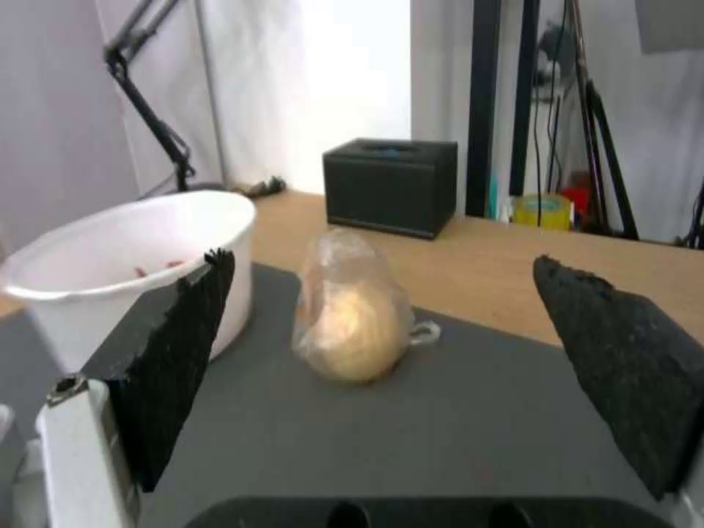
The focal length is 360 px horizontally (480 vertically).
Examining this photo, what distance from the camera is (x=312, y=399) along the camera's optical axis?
0.33 m

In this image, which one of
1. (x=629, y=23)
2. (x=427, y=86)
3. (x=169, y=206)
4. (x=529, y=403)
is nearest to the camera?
(x=529, y=403)

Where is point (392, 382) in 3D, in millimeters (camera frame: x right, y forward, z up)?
(37, 335, -79)

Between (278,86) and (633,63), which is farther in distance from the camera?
(633,63)

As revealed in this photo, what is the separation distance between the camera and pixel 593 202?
230.5 cm

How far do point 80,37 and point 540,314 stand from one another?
3.870 ft

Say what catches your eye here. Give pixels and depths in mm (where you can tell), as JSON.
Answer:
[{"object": "cup", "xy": [238, 293]}, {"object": "bowl", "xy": [110, 265], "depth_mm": 440}]

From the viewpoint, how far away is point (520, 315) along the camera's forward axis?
395 millimetres

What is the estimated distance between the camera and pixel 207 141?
91.2cm

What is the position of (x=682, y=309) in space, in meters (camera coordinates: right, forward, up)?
(0.351, 0.379, -0.031)

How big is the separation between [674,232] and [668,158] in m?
0.37

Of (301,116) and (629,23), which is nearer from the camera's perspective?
(301,116)

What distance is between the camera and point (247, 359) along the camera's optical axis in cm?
37.9

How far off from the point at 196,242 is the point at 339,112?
0.36 metres

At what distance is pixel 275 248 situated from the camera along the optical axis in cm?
58.8

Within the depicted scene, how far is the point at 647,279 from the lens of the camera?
1.399 ft

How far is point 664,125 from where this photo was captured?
2185 millimetres

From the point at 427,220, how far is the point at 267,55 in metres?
0.48
